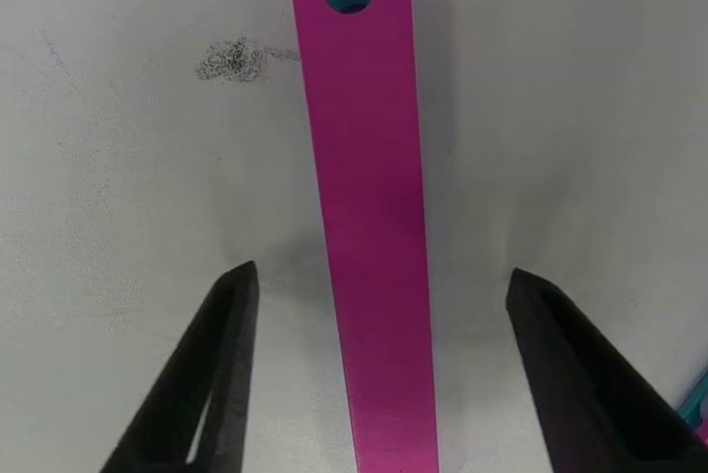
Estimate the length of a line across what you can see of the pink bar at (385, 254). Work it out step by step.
Real size ~ 2.0 cm
Edges: (328, 258), (427, 252)
Size in the image = sqrt((427 - 328)**2 + (258 - 252)**2) = 99 px
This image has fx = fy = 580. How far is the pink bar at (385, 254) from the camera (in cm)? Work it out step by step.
Depth = focal length * real size / size in the image = 580 * 2.0 / 99 = 11.7 cm
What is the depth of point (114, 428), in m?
0.14
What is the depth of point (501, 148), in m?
0.12
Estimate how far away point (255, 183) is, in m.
0.12
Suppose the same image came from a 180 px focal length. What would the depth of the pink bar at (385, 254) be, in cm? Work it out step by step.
Depth = focal length * real size / size in the image = 180 * 2.0 / 99 = 3.6 cm
